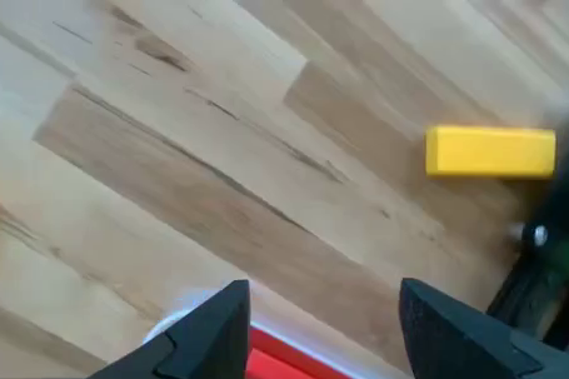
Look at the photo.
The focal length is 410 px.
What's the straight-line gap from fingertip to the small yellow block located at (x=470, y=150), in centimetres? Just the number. 20.3
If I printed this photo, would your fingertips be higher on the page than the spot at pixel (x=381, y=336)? yes
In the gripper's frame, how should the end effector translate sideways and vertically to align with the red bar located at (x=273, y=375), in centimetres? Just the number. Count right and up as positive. (-2.1, -12.0)
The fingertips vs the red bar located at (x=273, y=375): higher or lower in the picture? higher
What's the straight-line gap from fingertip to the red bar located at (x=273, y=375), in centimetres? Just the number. 16.4
